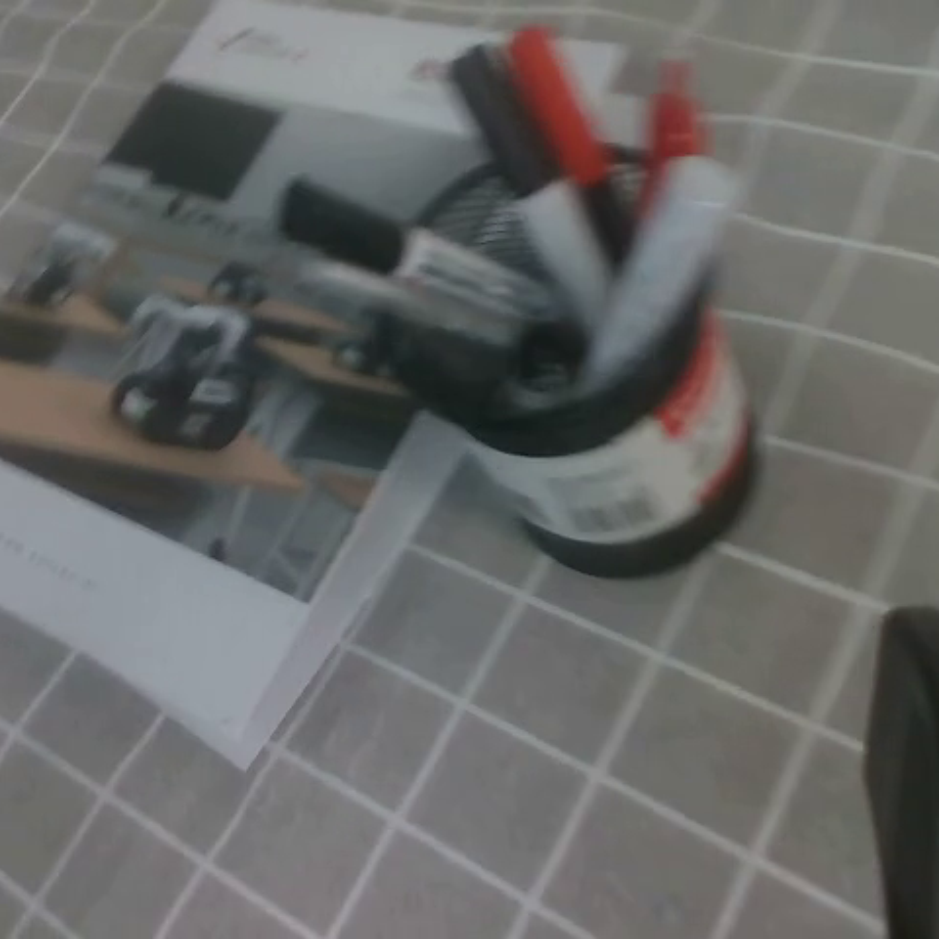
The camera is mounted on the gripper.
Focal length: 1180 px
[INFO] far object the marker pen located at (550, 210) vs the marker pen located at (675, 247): The marker pen located at (550, 210)
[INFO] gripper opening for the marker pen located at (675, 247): 1.6 centimeters
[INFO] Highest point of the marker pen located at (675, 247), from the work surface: 13.2 centimeters
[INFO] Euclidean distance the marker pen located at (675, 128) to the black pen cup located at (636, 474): 8.8 centimeters
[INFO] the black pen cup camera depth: 31.3 centimeters
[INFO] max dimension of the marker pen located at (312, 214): 8.0 centimeters
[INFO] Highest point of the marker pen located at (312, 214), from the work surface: 12.7 centimeters
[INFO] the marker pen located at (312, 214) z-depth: 29.7 centimeters
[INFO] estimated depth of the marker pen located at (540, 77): 29.7 centimeters
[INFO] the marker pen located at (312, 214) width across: 1.4 centimeters
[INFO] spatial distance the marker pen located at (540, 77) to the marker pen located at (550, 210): 3.4 centimeters
